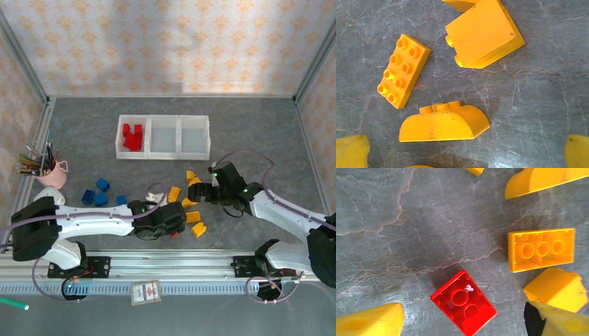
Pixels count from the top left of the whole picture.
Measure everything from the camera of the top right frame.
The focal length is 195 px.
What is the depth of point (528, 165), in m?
0.136
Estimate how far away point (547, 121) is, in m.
0.131
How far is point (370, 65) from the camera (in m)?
0.210
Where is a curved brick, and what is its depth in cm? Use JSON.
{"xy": [444, 125], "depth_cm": 13.0}
